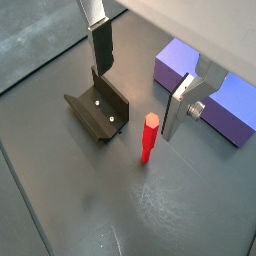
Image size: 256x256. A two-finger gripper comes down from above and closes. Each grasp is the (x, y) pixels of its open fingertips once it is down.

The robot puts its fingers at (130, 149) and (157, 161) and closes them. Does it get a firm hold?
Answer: No

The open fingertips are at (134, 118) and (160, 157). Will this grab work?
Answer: Yes

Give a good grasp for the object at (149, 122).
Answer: [[136, 131], [163, 139]]

